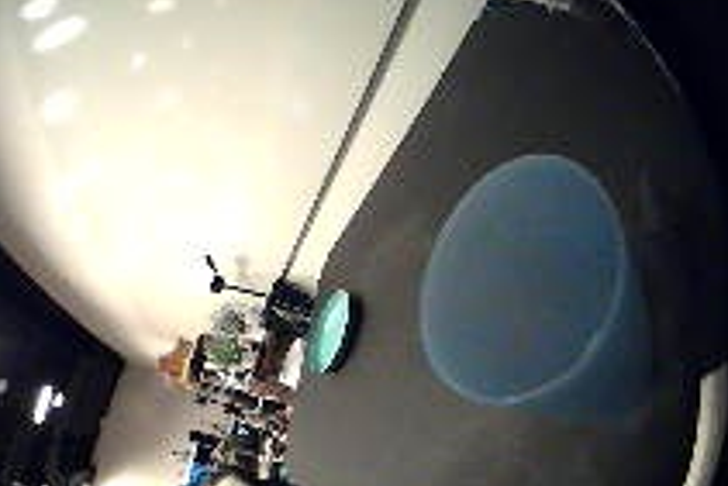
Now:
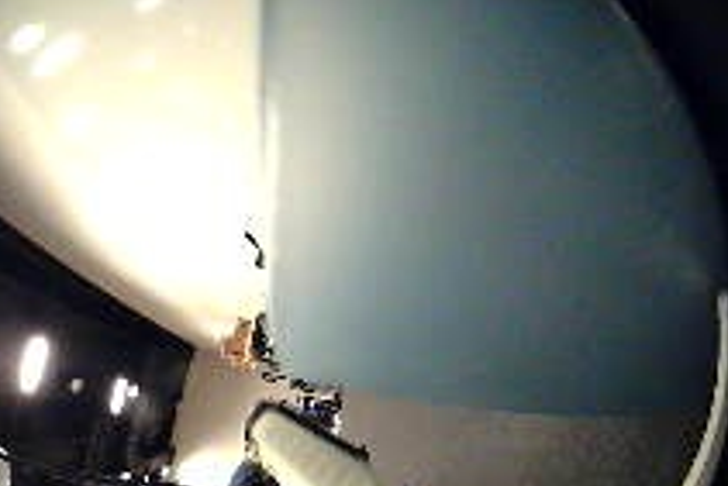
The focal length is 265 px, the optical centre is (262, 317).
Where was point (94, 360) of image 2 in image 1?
[23, 360]
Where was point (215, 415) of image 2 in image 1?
[142, 436]
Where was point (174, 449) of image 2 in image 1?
[95, 467]
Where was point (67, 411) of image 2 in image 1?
out of view
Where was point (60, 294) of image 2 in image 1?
out of view
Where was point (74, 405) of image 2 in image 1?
out of view
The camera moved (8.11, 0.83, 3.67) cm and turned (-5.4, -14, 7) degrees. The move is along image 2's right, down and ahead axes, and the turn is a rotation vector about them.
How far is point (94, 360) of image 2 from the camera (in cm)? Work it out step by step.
Same point in image 1: (23, 360)
Lens distortion: too large to triangulate
Depth by eye ~ 320.2 cm
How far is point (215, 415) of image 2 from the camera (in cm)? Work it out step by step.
Same point in image 1: (142, 436)
Lens distortion: too large to triangulate
Depth by eye ~ 499.1 cm
